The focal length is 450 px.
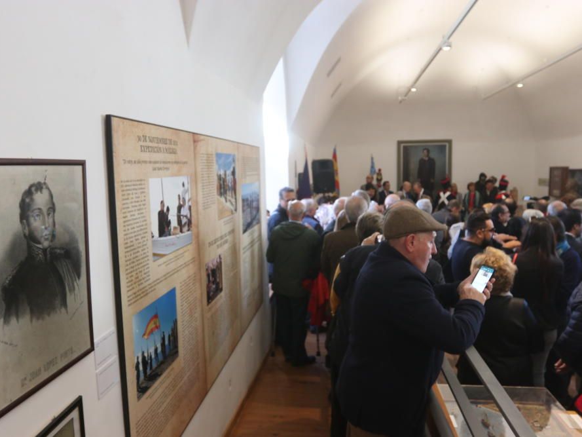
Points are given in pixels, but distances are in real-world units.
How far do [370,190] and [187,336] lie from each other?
11.9 meters

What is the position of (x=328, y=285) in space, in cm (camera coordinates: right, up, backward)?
(40, -70, -476)

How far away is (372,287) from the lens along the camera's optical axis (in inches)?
82.2

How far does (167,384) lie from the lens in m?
2.51

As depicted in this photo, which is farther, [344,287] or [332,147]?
[332,147]

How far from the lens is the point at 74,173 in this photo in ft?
5.39

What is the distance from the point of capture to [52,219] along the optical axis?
1.51 metres

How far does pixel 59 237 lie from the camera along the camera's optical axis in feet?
5.09

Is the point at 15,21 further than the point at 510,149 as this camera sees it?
No

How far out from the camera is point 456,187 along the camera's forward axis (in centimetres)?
1535

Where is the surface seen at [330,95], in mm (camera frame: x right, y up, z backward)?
(1100, 3436, -12700)

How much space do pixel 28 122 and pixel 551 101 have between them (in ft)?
53.0

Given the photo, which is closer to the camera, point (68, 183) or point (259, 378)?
point (68, 183)

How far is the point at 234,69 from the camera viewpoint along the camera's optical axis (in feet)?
12.3

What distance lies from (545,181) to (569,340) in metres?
14.8

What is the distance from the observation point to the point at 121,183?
198 centimetres

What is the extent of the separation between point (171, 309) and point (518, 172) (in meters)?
17.2

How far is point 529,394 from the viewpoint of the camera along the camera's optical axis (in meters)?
2.40

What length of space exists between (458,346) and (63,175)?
5.50 ft

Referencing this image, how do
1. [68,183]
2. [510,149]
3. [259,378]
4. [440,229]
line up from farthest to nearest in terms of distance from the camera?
[510,149] > [259,378] > [440,229] > [68,183]

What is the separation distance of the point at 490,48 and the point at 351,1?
802 centimetres

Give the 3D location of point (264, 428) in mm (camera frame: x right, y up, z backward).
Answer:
(-244, -1952, -4191)

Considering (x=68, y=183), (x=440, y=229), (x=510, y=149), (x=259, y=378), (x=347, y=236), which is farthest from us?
(x=510, y=149)
